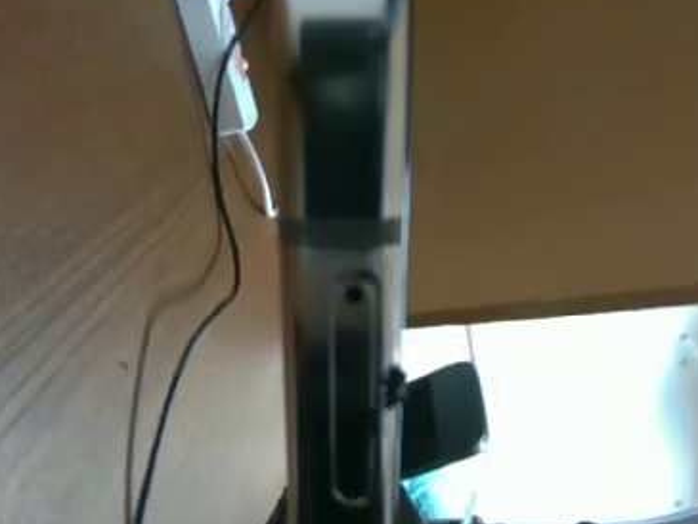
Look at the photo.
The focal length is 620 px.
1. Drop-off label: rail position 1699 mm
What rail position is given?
1699 mm
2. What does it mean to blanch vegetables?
Boil briefly, then chill quickly
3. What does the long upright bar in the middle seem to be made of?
It seems to be made of shiny metal with dark parts.
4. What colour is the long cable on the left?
Black
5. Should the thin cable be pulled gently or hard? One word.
Gently
